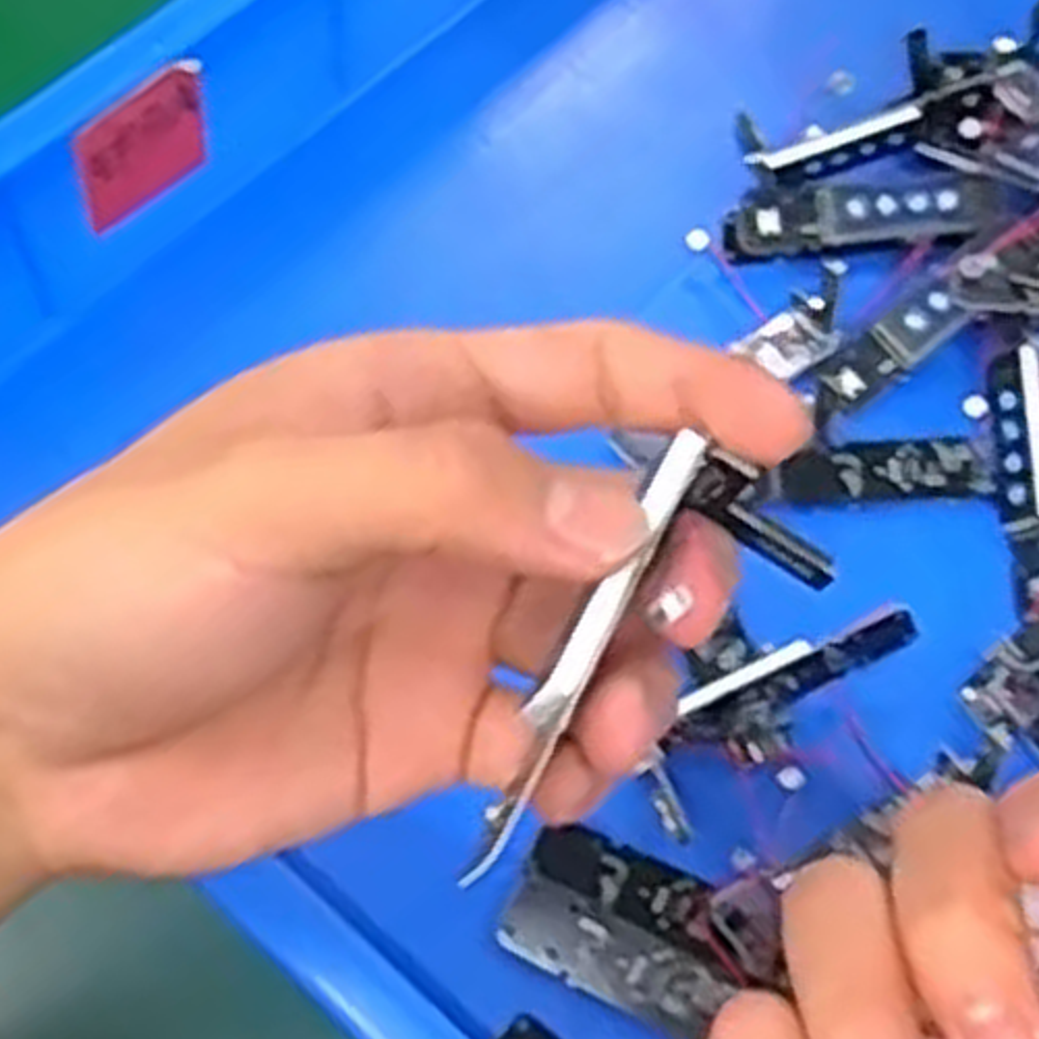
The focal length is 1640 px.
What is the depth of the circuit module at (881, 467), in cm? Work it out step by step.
Opposite edges: (774, 477), (986, 465)
Physical span ≈ 6.2 cm
Apparent span = sqrt((986 - 774)^2 + (477 - 465)^2) = 212 px
Depth = focal length * physical span / apparent span = 1640 * 6.2 / 212 = 48.0 cm
